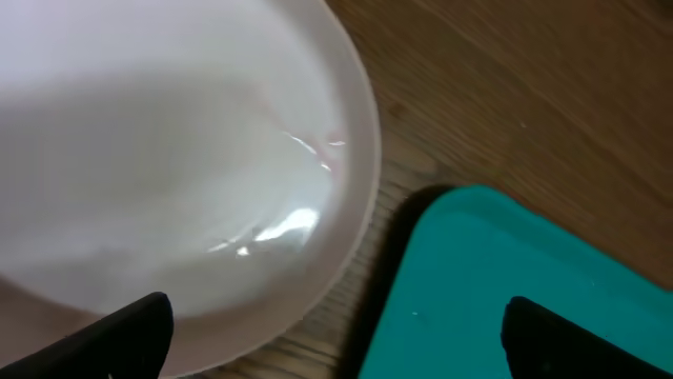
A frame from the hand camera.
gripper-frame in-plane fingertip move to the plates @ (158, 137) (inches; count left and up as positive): 3.3, 1.0
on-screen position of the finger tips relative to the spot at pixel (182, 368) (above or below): above
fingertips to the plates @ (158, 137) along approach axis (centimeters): 8.1
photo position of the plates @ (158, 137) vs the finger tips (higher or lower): higher
